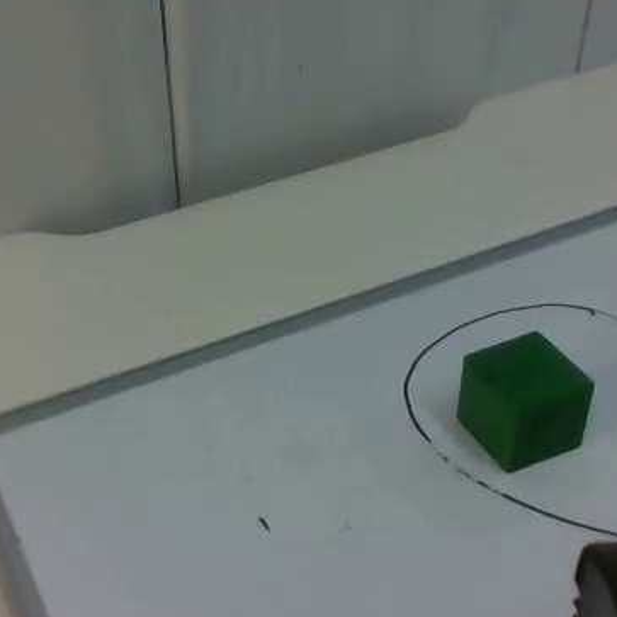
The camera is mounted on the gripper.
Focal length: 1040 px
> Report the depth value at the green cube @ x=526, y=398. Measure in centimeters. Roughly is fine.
55 cm
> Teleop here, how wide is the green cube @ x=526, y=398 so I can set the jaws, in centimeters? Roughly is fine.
7 cm
